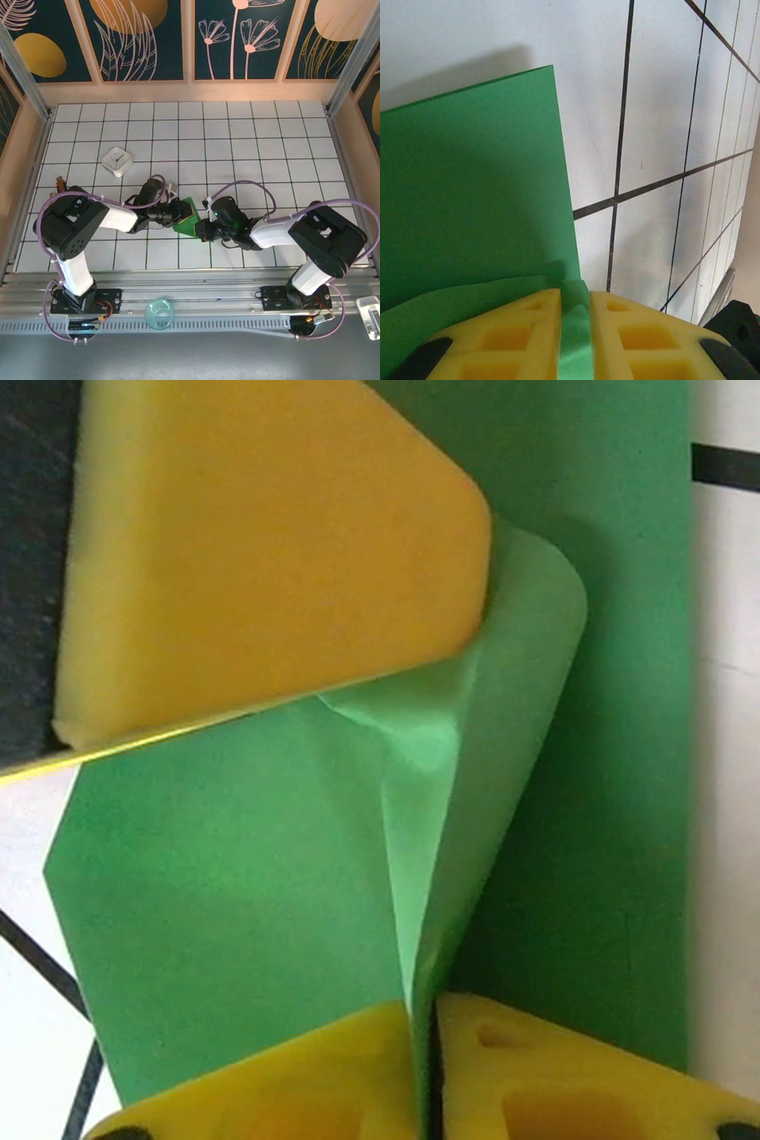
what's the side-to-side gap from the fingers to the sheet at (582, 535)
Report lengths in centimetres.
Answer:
1.7 cm to the right
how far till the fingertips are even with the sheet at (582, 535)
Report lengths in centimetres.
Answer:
Approximately 2.5 cm
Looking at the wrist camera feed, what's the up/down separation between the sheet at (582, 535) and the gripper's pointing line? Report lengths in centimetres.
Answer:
5.1 cm up
